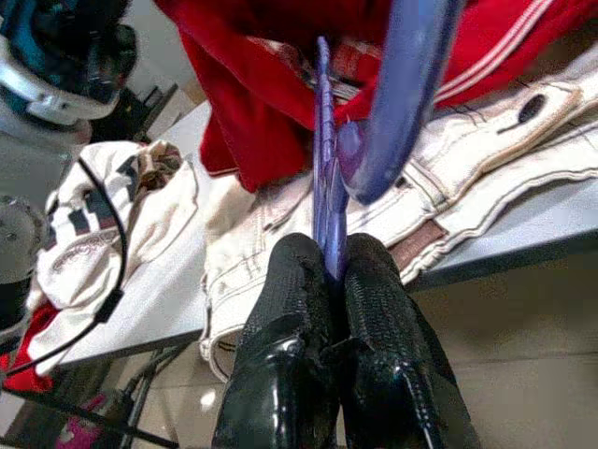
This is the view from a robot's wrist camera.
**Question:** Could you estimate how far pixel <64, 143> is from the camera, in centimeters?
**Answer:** 23.5

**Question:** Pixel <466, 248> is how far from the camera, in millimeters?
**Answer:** 197

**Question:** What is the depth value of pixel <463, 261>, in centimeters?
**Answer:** 19.4

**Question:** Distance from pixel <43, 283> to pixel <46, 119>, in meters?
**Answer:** 0.358

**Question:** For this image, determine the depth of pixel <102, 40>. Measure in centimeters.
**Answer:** 20.2

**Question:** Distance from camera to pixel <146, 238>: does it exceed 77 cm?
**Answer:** No.

